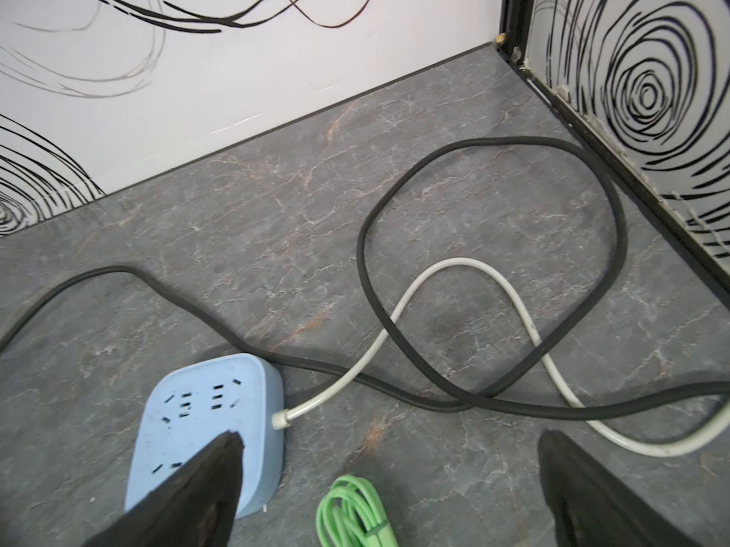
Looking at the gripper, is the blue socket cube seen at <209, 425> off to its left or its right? Left!
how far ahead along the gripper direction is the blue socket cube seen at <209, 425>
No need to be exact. The blue socket cube seen at <209, 425>: 80 mm.
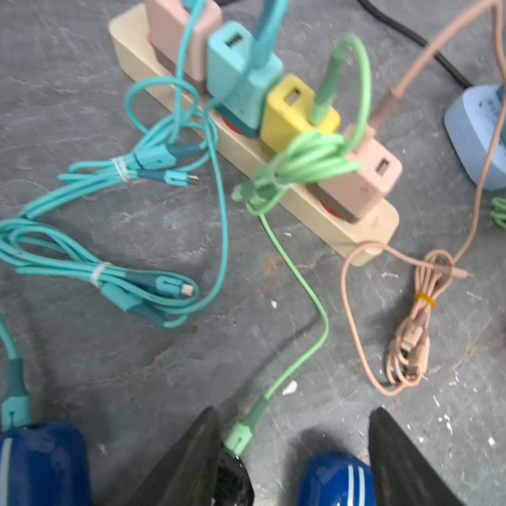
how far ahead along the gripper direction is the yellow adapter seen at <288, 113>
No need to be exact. The yellow adapter seen at <288, 113>: 110 mm.
